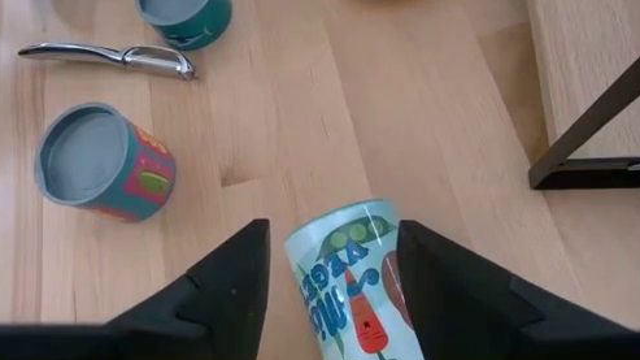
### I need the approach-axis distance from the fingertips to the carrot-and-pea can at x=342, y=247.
Roughly 7.2 centimetres.

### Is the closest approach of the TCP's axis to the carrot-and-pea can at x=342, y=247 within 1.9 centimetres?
no

